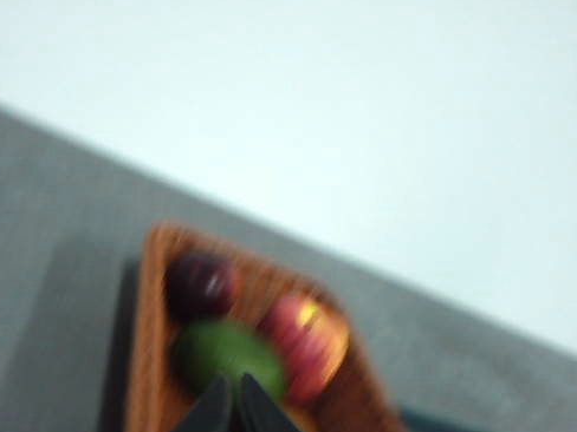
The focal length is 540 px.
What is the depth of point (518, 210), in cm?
85.2
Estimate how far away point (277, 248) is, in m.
0.73
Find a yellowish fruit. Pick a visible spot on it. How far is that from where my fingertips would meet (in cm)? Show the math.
Where the fingertips would meet: pixel (240, 390), depth ≈ 12.3 cm
Yellowish fruit: pixel (227, 355), depth ≈ 35.3 cm
Ahead = object depth − fingertip depth = 35.3 − 12.3 = 23.0 cm
Right of the fingertips ≈ -0.6 cm
Down from the fingertips ≈ 3.3 cm
Total distance = √(ahead² + right² + down²) = √(23.0² + (-0.6)² + 3.3²) = 23.2 cm
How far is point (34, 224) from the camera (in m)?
0.48
